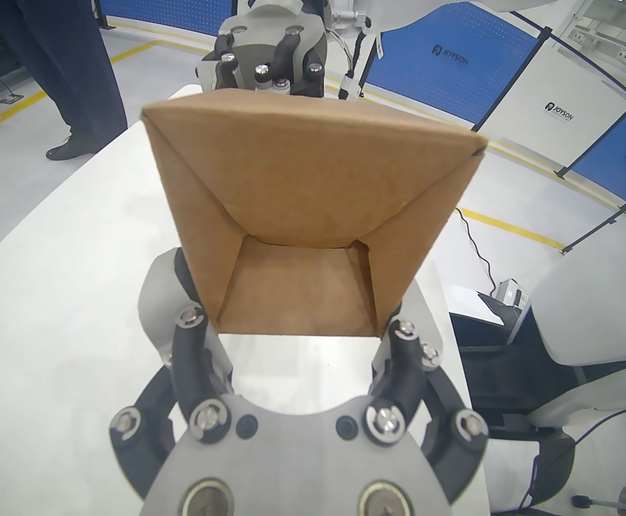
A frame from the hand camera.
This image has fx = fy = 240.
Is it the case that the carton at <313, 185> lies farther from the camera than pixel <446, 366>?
No
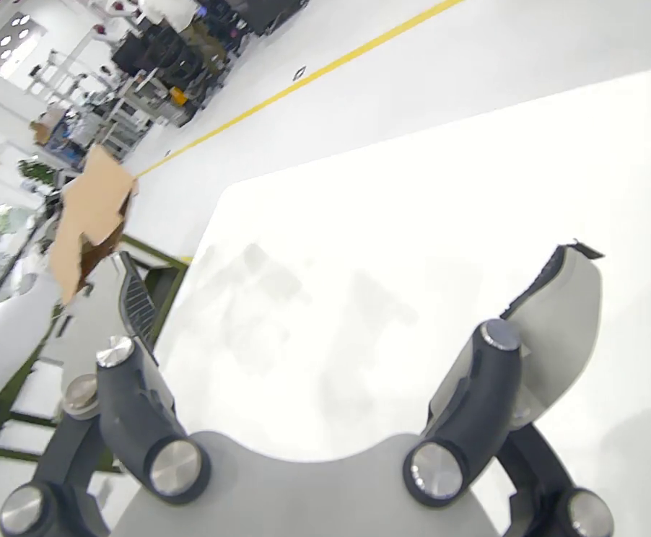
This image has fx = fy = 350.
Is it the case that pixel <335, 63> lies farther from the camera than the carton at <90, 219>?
Yes
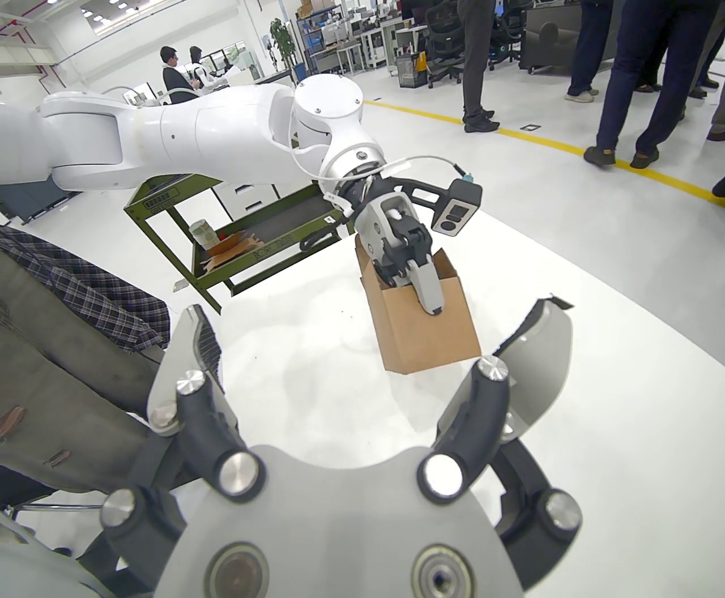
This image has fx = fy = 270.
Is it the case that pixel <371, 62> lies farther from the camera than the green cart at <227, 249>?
Yes
